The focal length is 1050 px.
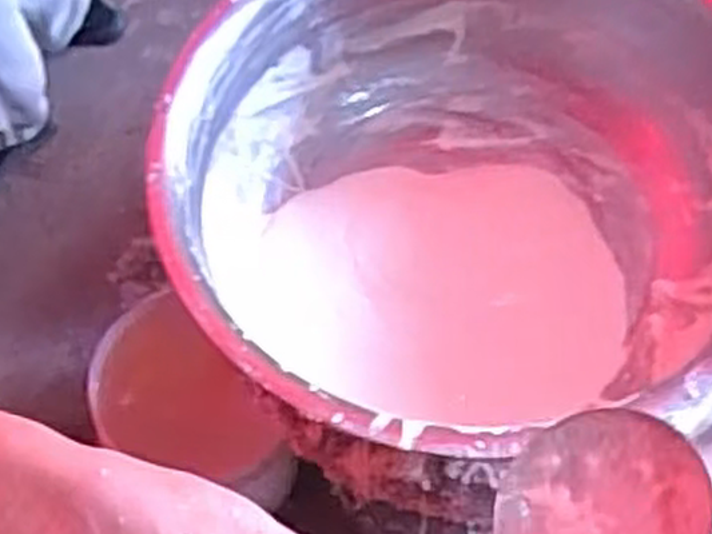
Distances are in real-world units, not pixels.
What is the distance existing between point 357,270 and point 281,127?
177 mm

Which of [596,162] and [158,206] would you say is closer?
[158,206]

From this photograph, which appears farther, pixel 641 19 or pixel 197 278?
pixel 641 19

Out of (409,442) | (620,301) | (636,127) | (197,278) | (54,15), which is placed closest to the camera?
(409,442)

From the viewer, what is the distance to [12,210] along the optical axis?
1.73m

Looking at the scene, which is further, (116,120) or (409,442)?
(116,120)

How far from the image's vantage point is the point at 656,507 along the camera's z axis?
0.45 m

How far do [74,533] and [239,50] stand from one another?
687 millimetres

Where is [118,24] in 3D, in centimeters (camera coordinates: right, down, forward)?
(-42.8, -43.4, 189.6)

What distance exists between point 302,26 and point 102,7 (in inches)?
37.58

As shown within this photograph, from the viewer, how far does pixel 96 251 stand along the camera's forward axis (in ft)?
5.55

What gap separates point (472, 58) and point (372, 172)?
16.6 cm

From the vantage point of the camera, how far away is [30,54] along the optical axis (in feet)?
5.22

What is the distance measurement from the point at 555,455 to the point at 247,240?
0.58 metres

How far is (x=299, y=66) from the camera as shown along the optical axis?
3.421ft

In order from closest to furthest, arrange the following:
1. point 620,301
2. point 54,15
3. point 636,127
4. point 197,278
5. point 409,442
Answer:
1. point 409,442
2. point 197,278
3. point 620,301
4. point 636,127
5. point 54,15

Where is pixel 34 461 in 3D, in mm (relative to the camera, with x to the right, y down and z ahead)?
(-115, 69, 364)

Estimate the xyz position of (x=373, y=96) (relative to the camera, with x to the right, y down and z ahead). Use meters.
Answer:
(0.017, -0.173, 1.087)

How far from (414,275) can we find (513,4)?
29.8 cm

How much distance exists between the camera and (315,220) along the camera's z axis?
1003mm

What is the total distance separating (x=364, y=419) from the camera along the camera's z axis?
74.5 cm

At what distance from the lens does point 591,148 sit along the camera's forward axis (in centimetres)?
105.7

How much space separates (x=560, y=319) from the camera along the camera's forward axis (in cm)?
94.1
